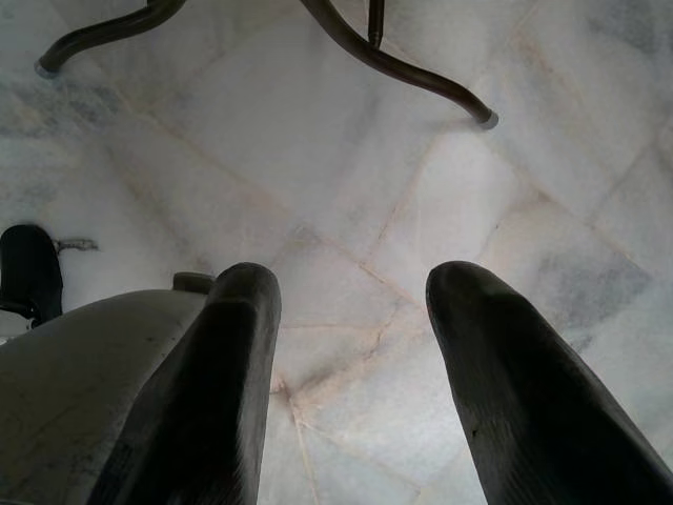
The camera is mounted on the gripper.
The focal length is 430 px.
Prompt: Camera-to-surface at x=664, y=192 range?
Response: around 660 millimetres

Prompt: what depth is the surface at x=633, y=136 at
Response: around 652 millimetres

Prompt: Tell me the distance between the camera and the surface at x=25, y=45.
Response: around 581 millimetres

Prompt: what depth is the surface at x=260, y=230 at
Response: around 617 millimetres

